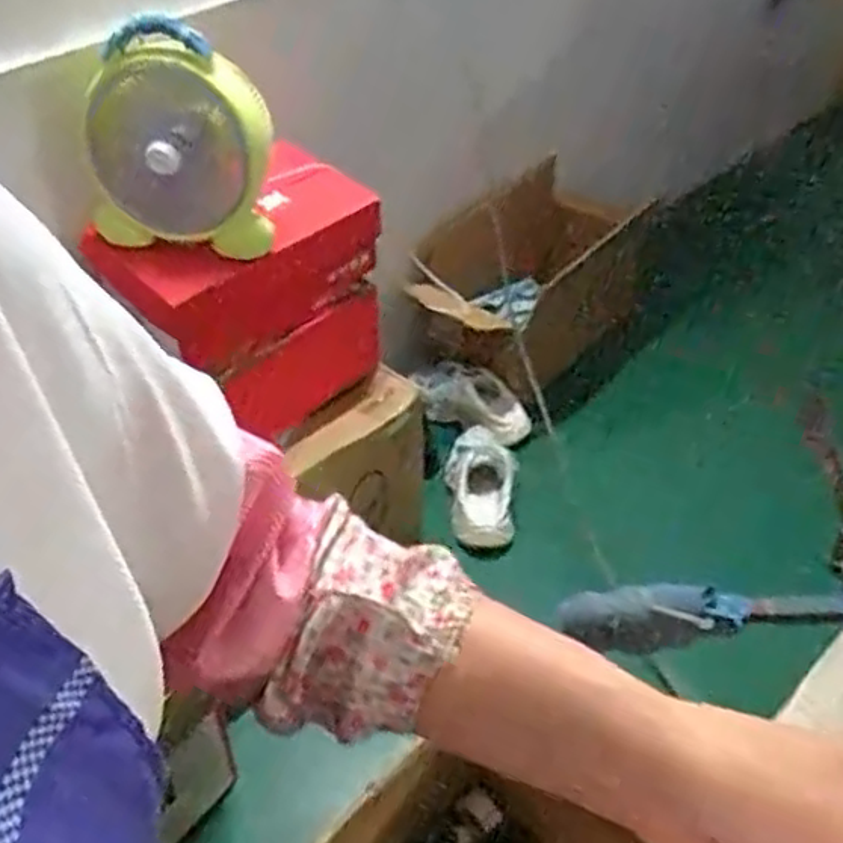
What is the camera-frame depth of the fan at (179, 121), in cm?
102.1
